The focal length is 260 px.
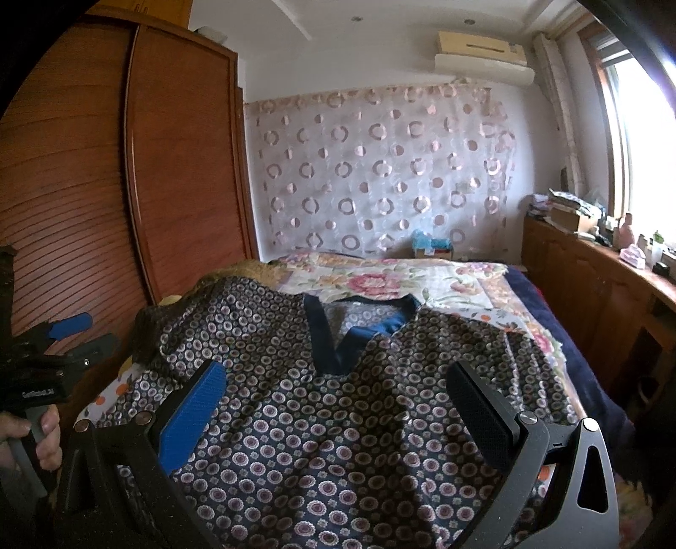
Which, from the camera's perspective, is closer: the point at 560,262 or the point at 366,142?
the point at 560,262

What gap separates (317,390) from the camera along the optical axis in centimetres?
31.5

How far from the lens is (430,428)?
0.237 m

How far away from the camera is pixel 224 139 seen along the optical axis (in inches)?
42.44

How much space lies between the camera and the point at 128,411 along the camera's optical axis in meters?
0.247

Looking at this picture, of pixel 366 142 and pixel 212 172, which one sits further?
pixel 366 142

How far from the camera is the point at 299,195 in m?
2.103

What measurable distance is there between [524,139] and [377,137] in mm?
1211

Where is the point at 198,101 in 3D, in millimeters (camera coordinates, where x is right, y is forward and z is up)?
(-636, 839, 839)

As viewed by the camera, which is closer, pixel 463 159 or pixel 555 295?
pixel 555 295

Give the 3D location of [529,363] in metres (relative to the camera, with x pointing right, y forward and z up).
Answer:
(0.284, 0.308, -0.114)

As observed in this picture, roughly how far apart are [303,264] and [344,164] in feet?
3.199

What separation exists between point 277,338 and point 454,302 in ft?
2.617

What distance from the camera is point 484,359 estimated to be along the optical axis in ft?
1.111

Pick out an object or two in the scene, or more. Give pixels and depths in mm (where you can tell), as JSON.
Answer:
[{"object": "wooden wardrobe", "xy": [85, 189]}, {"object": "floral bedspread", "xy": [380, 286], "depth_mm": 1190}, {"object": "collar", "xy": [338, 338], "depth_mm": 409}]

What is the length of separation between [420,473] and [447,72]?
2.291m

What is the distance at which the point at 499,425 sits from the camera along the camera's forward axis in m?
0.064

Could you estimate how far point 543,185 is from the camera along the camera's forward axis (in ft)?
5.038
